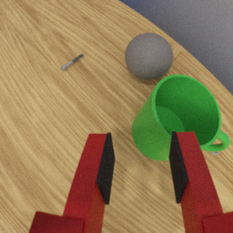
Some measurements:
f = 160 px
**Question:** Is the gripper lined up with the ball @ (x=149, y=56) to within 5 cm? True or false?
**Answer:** true

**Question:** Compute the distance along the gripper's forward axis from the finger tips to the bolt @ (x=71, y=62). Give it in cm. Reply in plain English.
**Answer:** Only counting the approach direction, the bolt @ (x=71, y=62) is forward of the fingertip plane by 14.4 cm.

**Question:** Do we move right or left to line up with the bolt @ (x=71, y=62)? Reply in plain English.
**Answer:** In this image, the bolt @ (x=71, y=62) sits on the gripper's left.

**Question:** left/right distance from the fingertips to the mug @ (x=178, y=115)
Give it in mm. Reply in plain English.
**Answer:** The side offset from the fingertips to the mug @ (x=178, y=115) works out to 52 mm to the right.

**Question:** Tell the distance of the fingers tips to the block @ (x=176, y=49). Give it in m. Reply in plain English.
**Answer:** The block @ (x=176, y=49) lies roughly 0.221 m from the fingertips.

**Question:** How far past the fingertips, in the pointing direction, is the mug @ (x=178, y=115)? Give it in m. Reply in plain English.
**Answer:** The gripper's remaining advance to be level with the mug @ (x=178, y=115) is 0.116 m.

